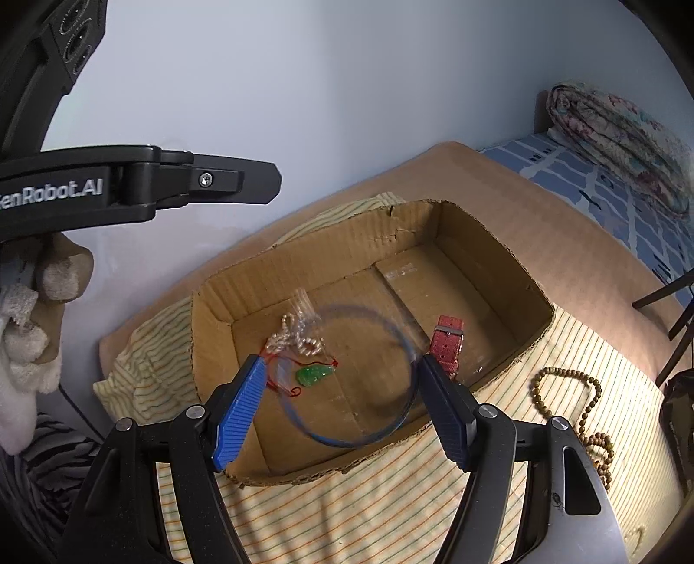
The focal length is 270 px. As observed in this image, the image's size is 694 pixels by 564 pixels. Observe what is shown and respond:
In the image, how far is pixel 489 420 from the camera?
6.7cm

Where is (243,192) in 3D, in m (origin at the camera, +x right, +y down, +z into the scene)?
(-0.038, -0.038, 0.095)

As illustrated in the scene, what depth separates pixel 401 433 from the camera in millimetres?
145

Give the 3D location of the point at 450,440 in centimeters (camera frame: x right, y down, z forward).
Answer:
(3.7, 5.1, 7.4)

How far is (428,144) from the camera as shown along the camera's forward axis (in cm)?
45.1

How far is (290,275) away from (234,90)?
226mm

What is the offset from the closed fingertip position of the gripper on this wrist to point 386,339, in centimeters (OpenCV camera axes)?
(3.7, 0.7, 9.3)

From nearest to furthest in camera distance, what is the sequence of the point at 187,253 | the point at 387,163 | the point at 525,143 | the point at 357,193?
the point at 187,253
the point at 357,193
the point at 387,163
the point at 525,143

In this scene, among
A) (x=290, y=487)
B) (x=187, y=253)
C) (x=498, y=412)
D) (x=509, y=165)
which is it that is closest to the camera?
(x=498, y=412)

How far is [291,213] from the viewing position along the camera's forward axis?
14.92 inches

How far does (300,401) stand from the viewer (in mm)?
195

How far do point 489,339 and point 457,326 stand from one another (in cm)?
7.2

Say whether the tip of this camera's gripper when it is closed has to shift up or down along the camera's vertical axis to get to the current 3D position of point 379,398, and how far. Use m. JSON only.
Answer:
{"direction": "down", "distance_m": 0.048}

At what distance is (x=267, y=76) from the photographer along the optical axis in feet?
0.759

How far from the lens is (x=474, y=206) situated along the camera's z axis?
34.4 cm

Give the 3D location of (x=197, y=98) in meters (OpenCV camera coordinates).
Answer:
(-0.157, -0.208, 0.204)

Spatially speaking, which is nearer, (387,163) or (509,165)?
(387,163)

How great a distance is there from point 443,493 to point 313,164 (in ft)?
1.319

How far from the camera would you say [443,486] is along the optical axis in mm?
144

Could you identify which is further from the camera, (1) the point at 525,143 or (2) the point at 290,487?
(1) the point at 525,143

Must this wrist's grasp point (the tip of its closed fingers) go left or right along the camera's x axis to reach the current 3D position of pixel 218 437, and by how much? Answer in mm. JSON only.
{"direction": "left", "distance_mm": 37}

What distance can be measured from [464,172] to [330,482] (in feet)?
1.595

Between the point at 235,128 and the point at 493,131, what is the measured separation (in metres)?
0.662

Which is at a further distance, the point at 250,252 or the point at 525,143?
the point at 525,143

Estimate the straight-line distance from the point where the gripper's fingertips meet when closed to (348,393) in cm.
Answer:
8.1

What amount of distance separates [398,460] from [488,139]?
74.5cm

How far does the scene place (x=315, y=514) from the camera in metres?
0.142
